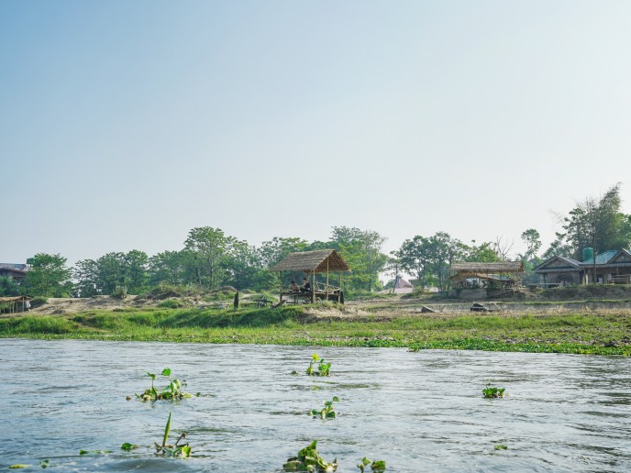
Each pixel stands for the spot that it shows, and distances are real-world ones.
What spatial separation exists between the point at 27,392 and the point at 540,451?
9.60m

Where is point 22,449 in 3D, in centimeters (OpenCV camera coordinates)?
(-342, 249, 678)

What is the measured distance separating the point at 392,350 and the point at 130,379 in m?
9.68

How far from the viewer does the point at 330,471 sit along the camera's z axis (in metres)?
5.69

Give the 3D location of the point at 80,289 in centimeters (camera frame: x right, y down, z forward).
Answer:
(-3166, 712, 7814)

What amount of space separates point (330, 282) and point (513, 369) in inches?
2587

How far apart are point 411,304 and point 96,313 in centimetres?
2545

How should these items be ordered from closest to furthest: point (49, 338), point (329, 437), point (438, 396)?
1. point (329, 437)
2. point (438, 396)
3. point (49, 338)

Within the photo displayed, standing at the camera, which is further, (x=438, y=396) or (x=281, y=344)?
(x=281, y=344)

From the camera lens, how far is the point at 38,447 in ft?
22.5

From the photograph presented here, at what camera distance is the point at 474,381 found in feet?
40.2

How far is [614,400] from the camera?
978 cm

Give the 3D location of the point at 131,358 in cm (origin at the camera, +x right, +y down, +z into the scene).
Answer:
(-605, 403, 1908)

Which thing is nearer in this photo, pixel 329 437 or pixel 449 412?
pixel 329 437

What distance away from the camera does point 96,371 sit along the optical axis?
15195mm

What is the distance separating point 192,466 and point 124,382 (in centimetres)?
759

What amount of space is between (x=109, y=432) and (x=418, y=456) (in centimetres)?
408

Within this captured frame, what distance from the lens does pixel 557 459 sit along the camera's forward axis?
620cm

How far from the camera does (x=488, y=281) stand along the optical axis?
56496mm

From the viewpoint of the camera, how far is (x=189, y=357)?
19.5 metres

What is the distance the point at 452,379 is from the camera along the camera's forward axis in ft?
41.3

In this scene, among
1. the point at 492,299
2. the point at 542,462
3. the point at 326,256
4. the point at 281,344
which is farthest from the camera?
the point at 492,299

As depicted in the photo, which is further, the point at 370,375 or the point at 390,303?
the point at 390,303
